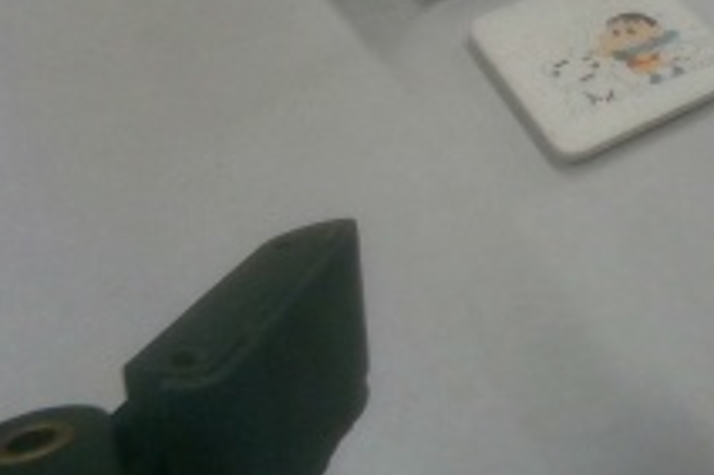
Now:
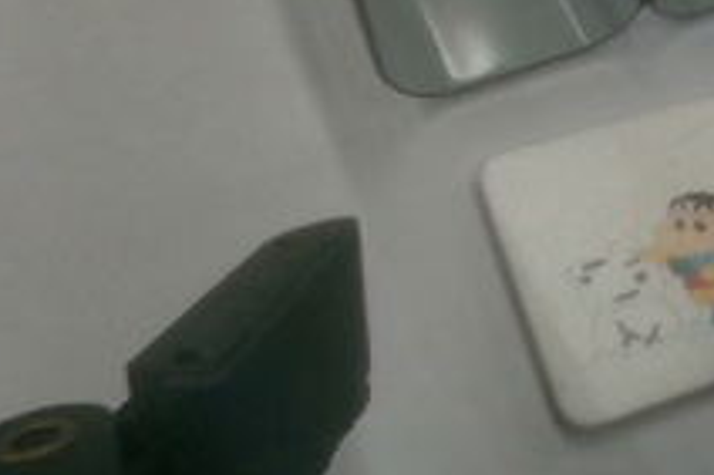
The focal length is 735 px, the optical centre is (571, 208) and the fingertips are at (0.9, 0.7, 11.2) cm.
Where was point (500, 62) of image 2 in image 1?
out of view
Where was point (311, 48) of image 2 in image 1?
out of view
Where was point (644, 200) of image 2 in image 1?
[588, 23]
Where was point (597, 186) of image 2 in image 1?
[553, 21]
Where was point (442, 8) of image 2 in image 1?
out of view
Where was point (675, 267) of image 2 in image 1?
[617, 56]
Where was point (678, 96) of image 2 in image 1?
out of view
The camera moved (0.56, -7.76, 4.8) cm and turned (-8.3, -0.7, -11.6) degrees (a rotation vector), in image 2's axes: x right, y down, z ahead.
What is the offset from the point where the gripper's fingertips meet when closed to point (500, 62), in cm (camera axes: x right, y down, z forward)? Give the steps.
Same point in image 1: out of view, so can't triangulate
Estimated depth: about 15.9 cm
Right of the camera = (x - centre x) * depth / focal length = (500 - 571) * 15.9 / 735 = -1.5 cm
Down from the camera = (y - centre y) * depth / focal length = (62 - 208) * 15.9 / 735 = -3.2 cm
From the fingertips = (right, down, depth) - fingertips = (-1.5, -3.2, 15.9) - (0.9, 0.7, 11.2) = (-2.4, -3.9, 4.7) cm
Would the fingertips close on that exact spot? no
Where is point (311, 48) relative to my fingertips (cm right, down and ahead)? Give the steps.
Same point in image 1: out of view, so can't triangulate
Estimated depth: about 16.6 cm
Right of the camera = (x - centre x) * depth / focal length = (311 - 571) * 16.6 / 735 = -5.9 cm
Down from the camera = (y - centre y) * depth / focal length = (48 - 208) * 16.6 / 735 = -3.6 cm
From the fingertips = (right, down, depth) - fingertips = (-5.9, -3.6, 16.6) - (0.9, 0.7, 11.2) = (-6.8, -4.3, 5.4) cm
Would the fingertips close on that exact spot? no
